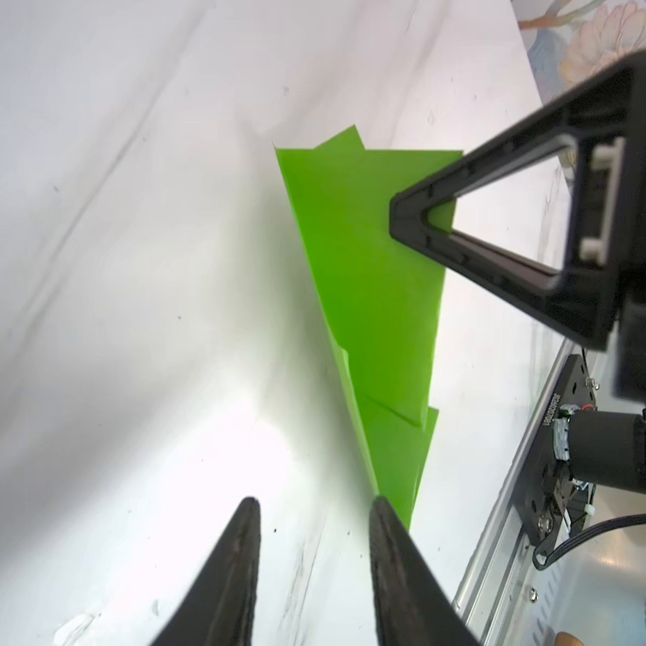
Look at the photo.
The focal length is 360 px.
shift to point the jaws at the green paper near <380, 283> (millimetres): right 29, up 30
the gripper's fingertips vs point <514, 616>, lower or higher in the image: higher
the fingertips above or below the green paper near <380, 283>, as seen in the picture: below
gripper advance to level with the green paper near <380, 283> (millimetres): 82
